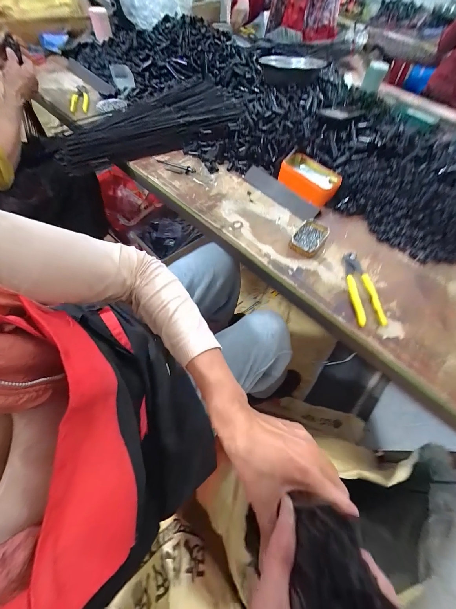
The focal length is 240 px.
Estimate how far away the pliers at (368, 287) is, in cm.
46.0
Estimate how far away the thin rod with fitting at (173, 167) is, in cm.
63.6
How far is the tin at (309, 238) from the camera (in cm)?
52.2
